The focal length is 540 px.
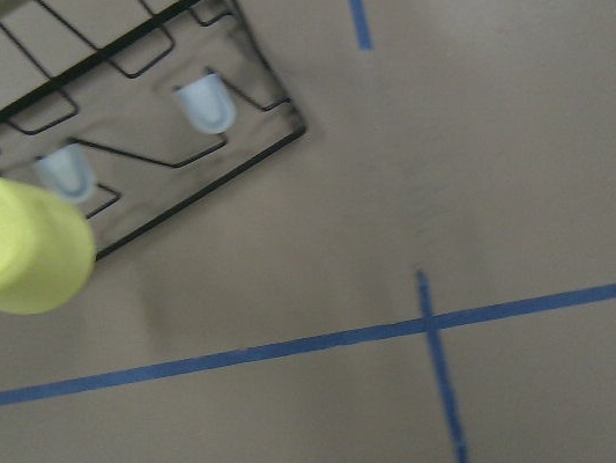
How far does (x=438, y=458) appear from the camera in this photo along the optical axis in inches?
14.28

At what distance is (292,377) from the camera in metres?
0.373

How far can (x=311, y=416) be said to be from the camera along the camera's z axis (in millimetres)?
369

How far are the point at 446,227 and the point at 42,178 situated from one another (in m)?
0.295

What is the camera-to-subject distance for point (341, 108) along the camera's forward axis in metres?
0.397

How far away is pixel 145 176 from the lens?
0.389 meters

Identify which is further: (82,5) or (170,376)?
(82,5)

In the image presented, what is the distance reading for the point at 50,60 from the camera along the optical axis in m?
0.405

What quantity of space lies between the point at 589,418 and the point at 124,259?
1.122 feet

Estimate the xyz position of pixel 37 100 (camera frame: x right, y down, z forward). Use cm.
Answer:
(-20.1, -9.7, 40.1)

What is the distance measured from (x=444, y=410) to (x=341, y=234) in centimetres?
14.0

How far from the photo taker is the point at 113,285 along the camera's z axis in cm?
38.4

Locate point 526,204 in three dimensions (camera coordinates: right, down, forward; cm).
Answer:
(15.6, -1.9, 38.4)

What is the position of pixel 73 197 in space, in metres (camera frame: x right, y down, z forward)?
(-0.169, -0.025, 0.388)

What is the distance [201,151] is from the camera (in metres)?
0.389

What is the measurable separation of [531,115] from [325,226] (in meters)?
0.171

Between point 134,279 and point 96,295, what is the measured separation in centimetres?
2.9

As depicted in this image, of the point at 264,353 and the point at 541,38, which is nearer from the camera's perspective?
the point at 264,353

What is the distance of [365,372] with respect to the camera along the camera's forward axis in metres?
0.372

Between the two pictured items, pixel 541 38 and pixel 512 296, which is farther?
pixel 541 38

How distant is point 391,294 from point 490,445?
0.397 feet
